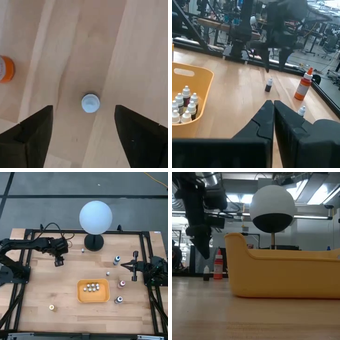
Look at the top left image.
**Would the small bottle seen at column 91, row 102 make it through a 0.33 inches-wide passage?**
No.

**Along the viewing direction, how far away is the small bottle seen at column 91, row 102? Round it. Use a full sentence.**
The distance from the camera to the small bottle seen at column 91, row 102 is 6 inches.

